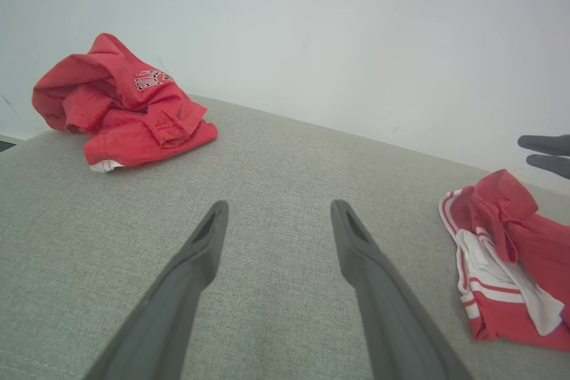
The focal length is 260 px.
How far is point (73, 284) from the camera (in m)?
0.184
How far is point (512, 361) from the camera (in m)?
0.195
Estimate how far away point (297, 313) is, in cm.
19.6
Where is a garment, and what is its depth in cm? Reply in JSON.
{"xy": [513, 263], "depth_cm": 23.6}
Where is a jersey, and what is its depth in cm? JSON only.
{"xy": [123, 105], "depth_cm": 27.7}
